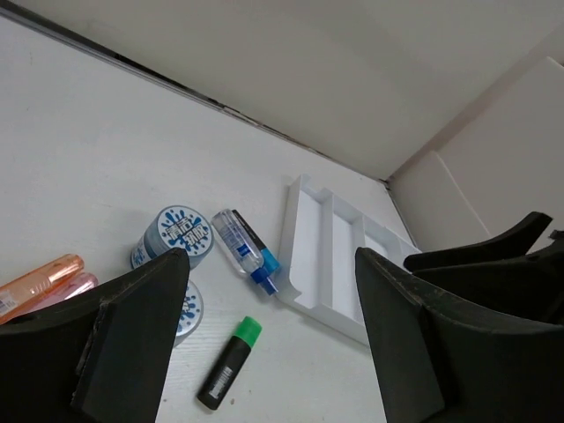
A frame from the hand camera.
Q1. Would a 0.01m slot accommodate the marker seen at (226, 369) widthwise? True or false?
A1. False

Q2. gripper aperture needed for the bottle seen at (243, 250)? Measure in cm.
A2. Around 3.2cm, I'd say.

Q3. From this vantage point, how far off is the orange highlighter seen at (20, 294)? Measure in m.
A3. I'd say 0.279m.

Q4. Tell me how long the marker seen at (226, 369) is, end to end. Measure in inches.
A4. I'd guess 4.1in.

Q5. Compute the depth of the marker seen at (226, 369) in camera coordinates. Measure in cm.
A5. I'd say 35.1cm.

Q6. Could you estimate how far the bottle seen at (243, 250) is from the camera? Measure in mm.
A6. 446mm or so.

